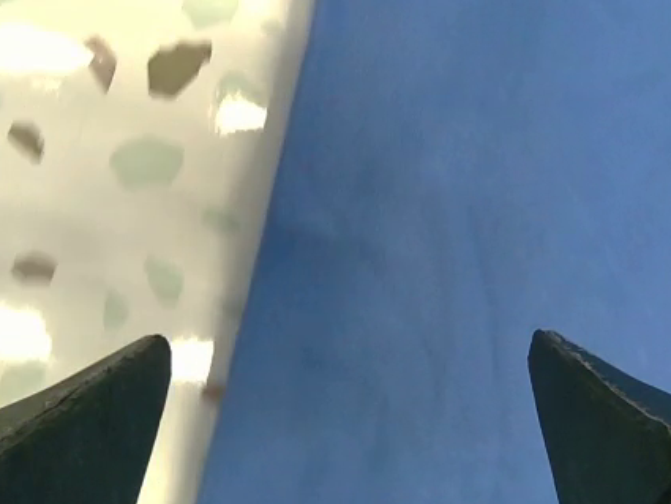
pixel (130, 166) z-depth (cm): 18
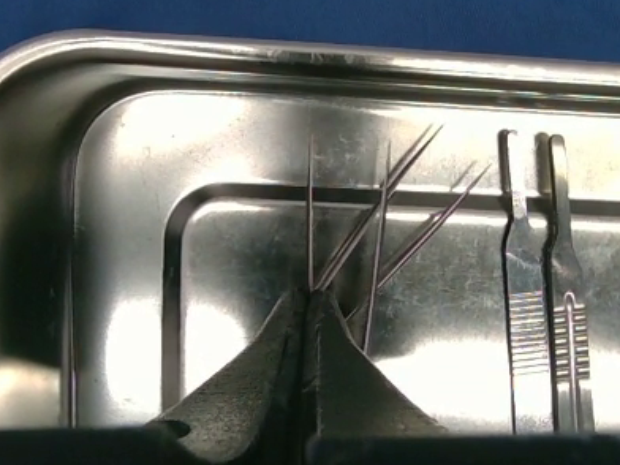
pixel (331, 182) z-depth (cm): 16
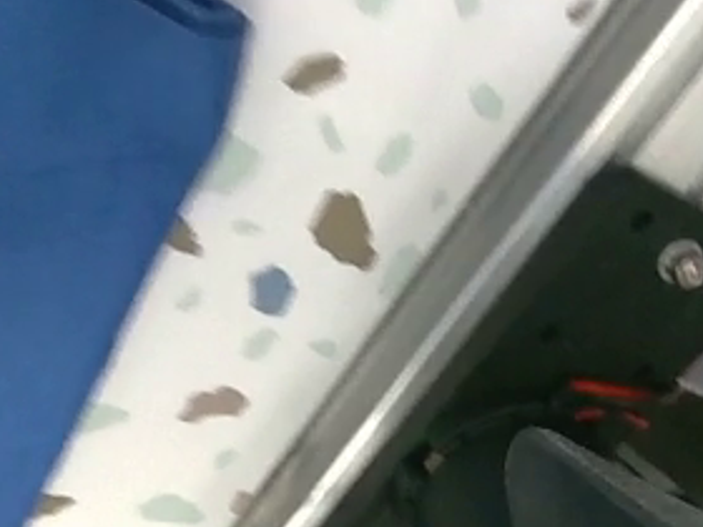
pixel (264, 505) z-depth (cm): 31
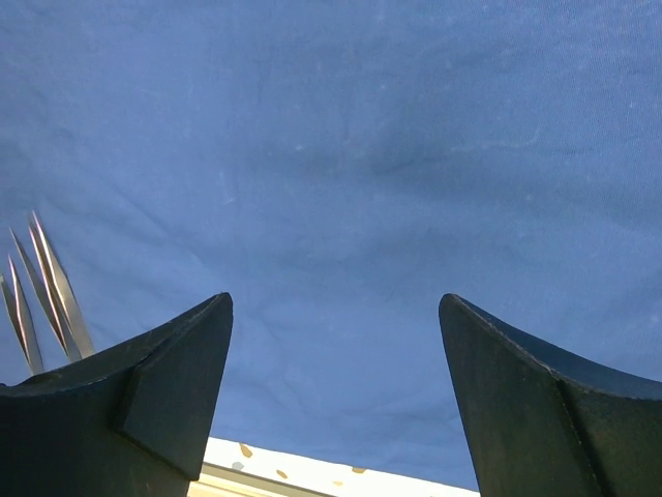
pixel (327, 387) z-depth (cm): 29
